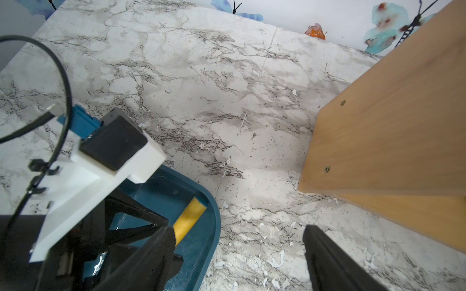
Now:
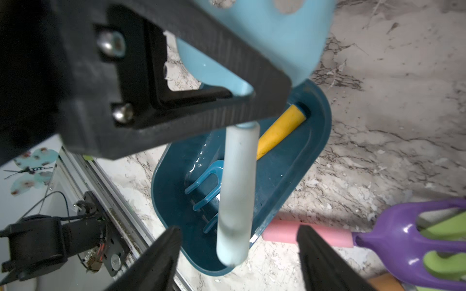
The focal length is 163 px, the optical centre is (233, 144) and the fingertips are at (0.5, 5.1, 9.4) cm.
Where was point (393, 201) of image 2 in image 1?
[275, 262]
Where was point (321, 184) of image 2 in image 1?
[227, 263]
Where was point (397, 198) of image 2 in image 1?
[277, 259]
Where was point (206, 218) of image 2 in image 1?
out of view
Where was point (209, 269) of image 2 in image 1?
out of view
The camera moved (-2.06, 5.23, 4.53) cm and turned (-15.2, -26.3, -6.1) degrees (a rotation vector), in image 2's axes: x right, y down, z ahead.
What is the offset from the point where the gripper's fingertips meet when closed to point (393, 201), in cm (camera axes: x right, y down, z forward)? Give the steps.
Match in image 1: (275, 262)
Lens distortion: small
With the camera's turn undone = (275, 262) rotated by (15.2, 26.3, 6.1) degrees = (344, 231)
Disparity in x = 344 - 393 = -49 px
Pixels from centre = 344 - 233 = 111 px
Depth = (focal length * move right - pixels from centre * move ahead) / disparity = (163 * (-2.06) - 111 * 4.53) / (-49) = (-335.78 - 502.83) / (-49) = -838.61 / (-49) = 17.1 cm
Right of the camera ~ 16.8 cm
Down from the camera ~ 5.6 cm
From the fingertips = (right, down, depth) - fingertips = (16.8, 5.6, 17.1) - (0.5, 5.1, 9.4) = (16.3, 0.5, 7.7) cm
Between the fingers? no
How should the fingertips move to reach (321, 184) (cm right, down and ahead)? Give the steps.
Match in image 1: (227, 263)
Lens distortion: small
With the camera's turn undone = (227, 263) rotated by (15.2, 26.3, 6.1) degrees = (291, 214)
Disparity in x = 291 - 321 = -30 px
Pixels from centre = 291 - 233 = 58 px
Depth = (focal length * move right - pixels from centre * move ahead) / disparity = (163 * (-2.06) - 58 * 4.53) / (-30) = (-335.78 - 262.74) / (-30) = -598.52 / (-30) = 20.0 cm
Right of the camera ~ 10.8 cm
Down from the camera ~ 4.6 cm
From the fingertips = (right, down, depth) - fingertips = (10.8, 4.6, 20.0) - (0.5, 5.1, 9.4) = (10.3, -0.5, 10.6) cm
Between the fingers? no
